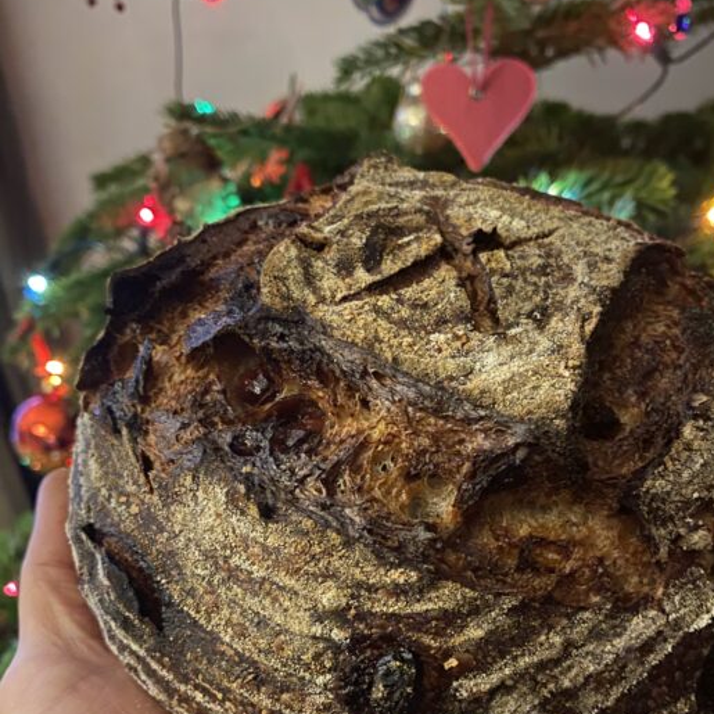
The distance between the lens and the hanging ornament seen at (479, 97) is 52 cm.
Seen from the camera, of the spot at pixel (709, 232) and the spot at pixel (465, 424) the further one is the spot at pixel (709, 232).
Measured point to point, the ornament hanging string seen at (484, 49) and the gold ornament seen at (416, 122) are 7 cm apart.
